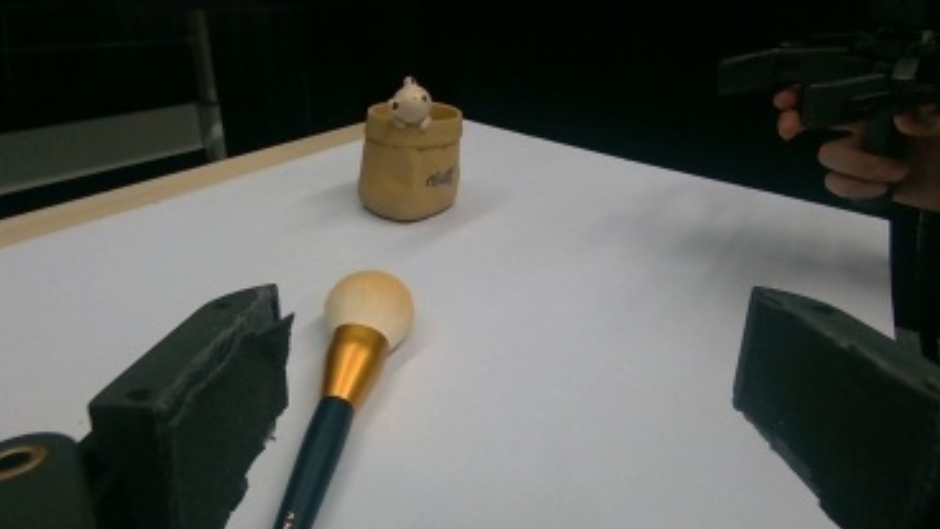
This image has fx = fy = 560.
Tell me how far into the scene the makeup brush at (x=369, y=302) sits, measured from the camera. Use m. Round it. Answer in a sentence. The makeup brush at (x=369, y=302) sits 0.28 meters from the camera.
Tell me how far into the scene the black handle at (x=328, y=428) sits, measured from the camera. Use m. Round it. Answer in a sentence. The black handle at (x=328, y=428) sits 0.23 meters from the camera.
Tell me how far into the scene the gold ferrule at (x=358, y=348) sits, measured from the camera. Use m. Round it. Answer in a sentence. The gold ferrule at (x=358, y=348) sits 0.26 meters from the camera.
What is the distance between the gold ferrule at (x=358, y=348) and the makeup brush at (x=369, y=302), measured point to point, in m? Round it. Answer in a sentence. The direct distance between the gold ferrule at (x=358, y=348) and the makeup brush at (x=369, y=302) works out to 0.03 meters.
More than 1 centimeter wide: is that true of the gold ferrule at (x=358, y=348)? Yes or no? yes
